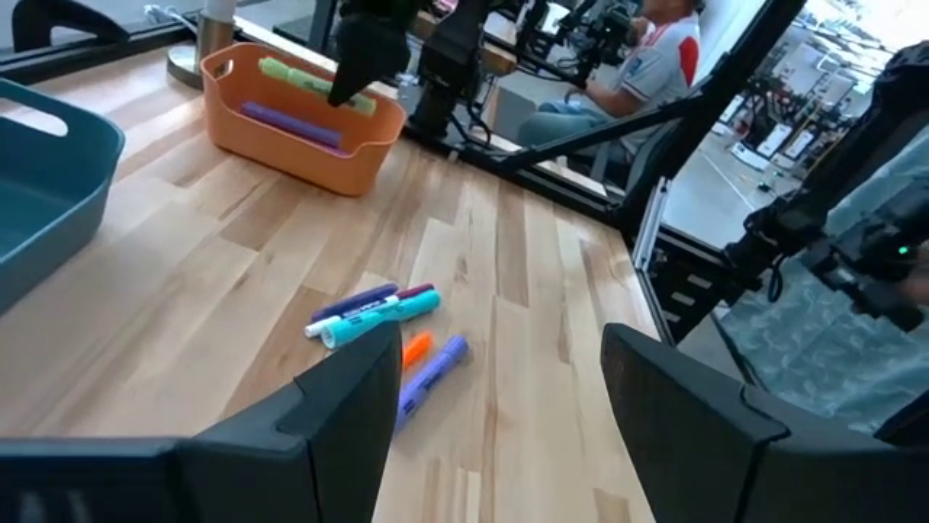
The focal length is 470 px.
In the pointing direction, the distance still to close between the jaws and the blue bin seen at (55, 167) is 25.1 cm.
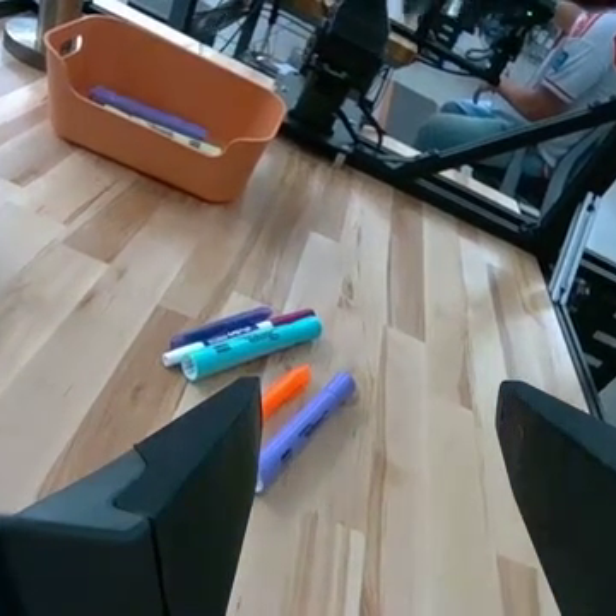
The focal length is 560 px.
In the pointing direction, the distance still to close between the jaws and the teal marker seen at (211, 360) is 23.5 cm.
